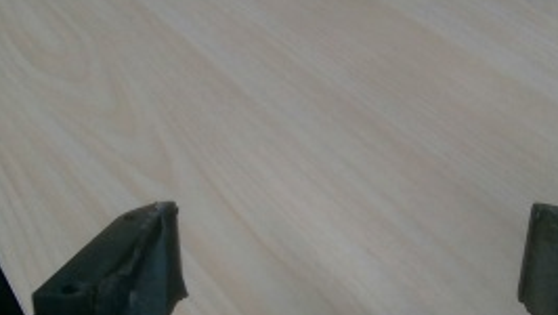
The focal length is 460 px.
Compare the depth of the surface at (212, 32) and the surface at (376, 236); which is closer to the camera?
The surface at (376, 236)
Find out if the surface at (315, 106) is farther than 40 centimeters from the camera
No
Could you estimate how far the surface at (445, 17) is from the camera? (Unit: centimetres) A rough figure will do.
20 centimeters
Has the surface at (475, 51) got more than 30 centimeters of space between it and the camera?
No
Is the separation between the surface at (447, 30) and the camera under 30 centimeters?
Yes
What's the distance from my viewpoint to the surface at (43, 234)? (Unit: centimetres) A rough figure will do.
17 centimeters
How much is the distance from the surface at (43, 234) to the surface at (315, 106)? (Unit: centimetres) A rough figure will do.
11 centimeters
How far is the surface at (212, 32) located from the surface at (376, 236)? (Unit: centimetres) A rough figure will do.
13 centimeters
